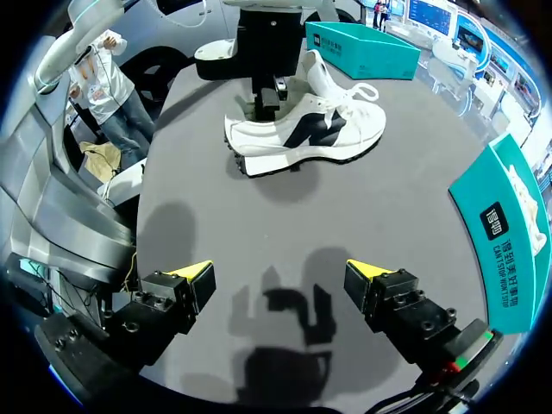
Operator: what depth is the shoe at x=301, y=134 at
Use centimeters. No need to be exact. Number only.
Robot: 24
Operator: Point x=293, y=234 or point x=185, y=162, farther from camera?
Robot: point x=185, y=162
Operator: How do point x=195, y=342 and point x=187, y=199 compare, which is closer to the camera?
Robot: point x=195, y=342
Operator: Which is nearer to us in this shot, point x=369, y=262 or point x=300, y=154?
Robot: point x=369, y=262
